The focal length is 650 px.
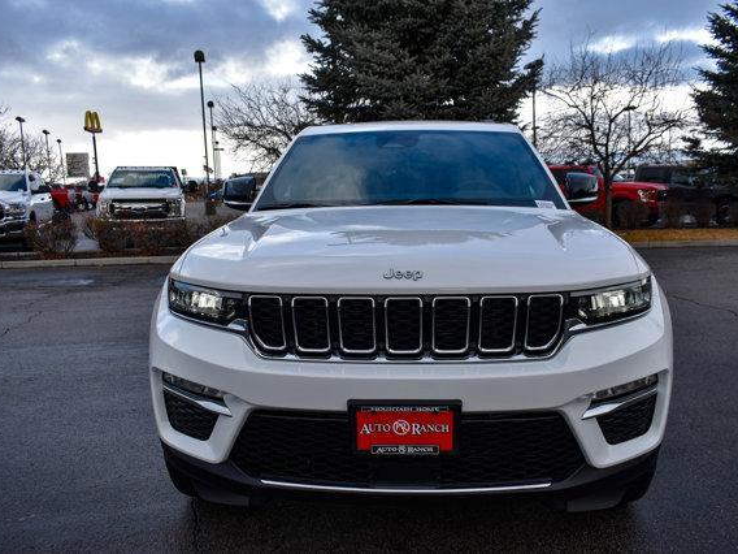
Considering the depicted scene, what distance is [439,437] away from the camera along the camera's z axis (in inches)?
84.0

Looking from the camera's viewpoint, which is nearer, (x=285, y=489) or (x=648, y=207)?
(x=285, y=489)

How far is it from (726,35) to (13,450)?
23395 millimetres

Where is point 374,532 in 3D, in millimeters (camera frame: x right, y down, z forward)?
(24, 1038, 2650)

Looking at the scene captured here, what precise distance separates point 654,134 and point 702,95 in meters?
4.34

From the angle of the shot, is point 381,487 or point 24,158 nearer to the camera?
point 381,487

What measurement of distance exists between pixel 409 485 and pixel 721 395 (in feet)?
10.1

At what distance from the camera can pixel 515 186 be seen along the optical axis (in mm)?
3629

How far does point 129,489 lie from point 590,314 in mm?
2279

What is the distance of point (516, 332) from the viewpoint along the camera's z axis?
2.21 m

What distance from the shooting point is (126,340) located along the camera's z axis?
6200mm

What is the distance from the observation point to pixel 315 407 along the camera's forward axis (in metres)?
2.15

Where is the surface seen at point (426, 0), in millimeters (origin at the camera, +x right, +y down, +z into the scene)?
(1404, -6697, 15796)

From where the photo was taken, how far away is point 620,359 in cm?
222

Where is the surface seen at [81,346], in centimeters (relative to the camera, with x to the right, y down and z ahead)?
(-263, 63, 599)

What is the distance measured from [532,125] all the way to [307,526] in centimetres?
2048

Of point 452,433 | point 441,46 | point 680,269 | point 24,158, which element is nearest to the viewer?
point 452,433

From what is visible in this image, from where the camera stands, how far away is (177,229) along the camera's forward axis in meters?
13.2

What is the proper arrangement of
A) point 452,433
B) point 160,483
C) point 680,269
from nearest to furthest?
point 452,433
point 160,483
point 680,269

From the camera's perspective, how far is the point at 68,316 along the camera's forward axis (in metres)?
7.46

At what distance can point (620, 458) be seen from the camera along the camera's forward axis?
226 cm

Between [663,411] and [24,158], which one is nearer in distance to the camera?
[663,411]

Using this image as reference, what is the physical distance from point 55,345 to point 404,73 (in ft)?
39.6
